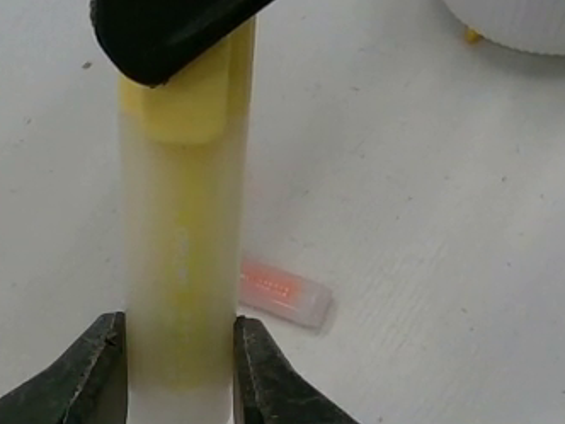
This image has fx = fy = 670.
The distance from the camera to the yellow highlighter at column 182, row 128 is 10.8 cm.
